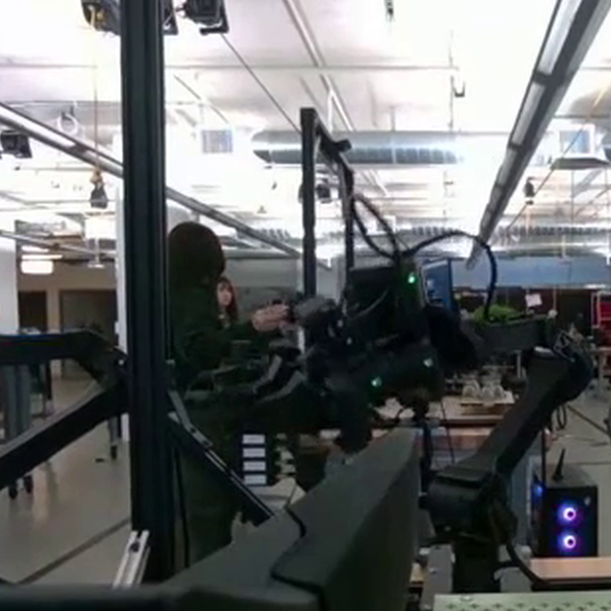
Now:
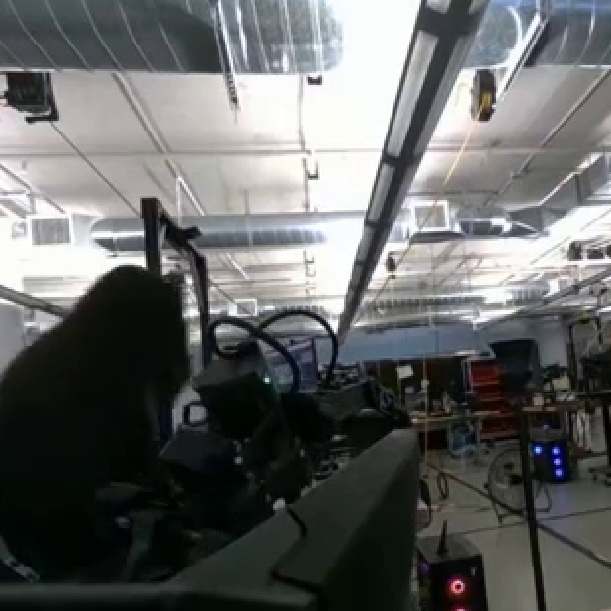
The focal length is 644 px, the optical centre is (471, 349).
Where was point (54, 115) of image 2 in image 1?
[224, 27]
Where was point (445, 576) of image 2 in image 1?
[558, 502]
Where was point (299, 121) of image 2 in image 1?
[450, 36]
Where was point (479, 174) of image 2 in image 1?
out of view
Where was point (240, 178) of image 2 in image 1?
[388, 95]
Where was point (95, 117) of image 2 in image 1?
[260, 30]
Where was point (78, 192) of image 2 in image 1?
[241, 104]
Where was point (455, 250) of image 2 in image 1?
[597, 178]
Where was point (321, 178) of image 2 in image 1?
[466, 97]
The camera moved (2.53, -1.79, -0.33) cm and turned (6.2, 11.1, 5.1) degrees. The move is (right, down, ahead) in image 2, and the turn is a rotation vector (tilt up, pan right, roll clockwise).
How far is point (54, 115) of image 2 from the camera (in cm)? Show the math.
Same point in image 1: (224, 27)
Lens distortion: small
With the camera's turn undone = (224, 27) rotated by (-6.2, -11.1, -5.1) degrees = (56, 112)
Disparity in y = 112 - 115 = -3 px, too small to triangulate
Estimated depth ≈ 334.9 cm
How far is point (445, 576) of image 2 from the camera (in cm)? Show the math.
Same point in image 1: (558, 502)
Lens distortion: small
With the camera's turn undone = (558, 502) rotated by (-6.2, -11.1, -5.1) degrees = (450, 573)
Disparity in x = 450 - 445 = 5 px, too small to triangulate
Estimated depth ≈ 265.5 cm
